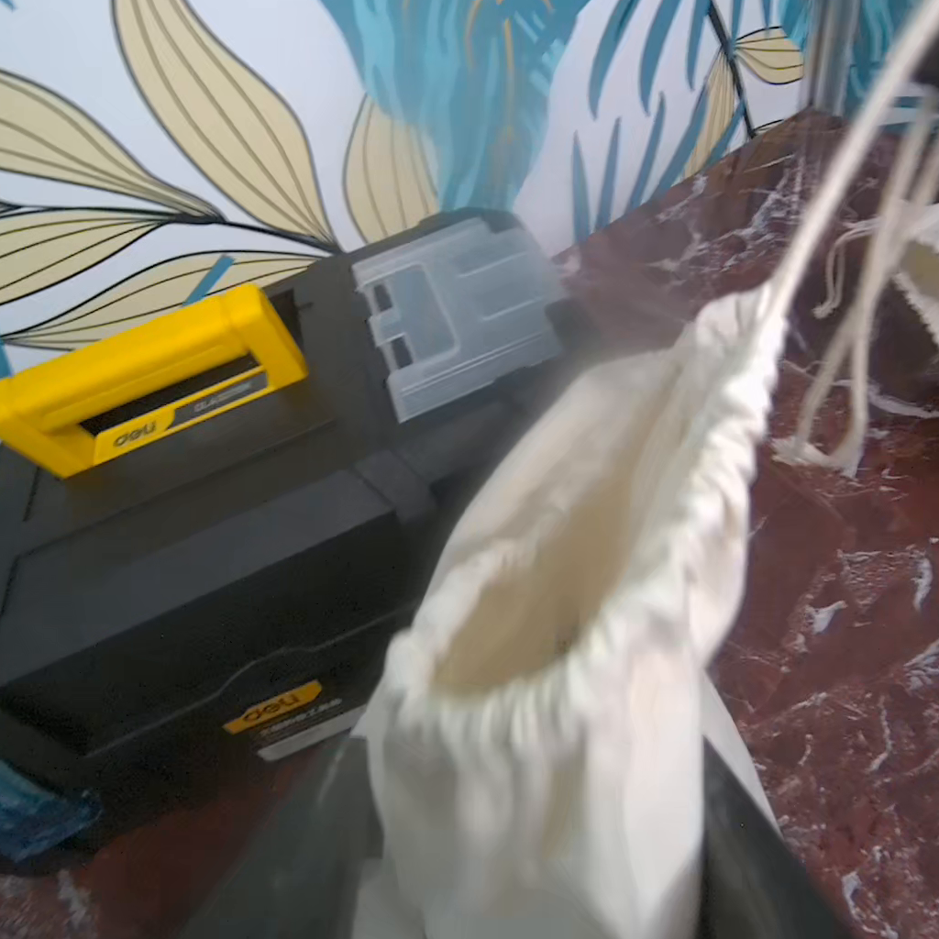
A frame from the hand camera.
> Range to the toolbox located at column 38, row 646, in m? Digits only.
0.244
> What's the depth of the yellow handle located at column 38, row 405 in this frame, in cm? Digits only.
25.6
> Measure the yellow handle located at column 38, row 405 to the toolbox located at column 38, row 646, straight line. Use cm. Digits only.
9.1
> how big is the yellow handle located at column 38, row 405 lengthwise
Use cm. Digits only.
12.4
